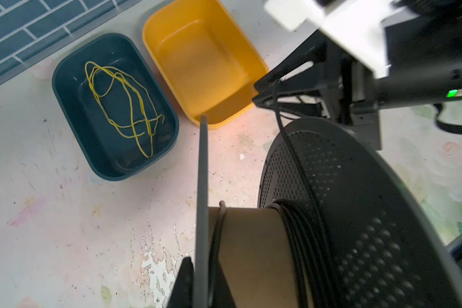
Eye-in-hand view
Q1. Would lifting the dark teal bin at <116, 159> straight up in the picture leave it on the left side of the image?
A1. Yes.

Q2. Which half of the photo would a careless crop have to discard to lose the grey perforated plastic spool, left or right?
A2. Right.

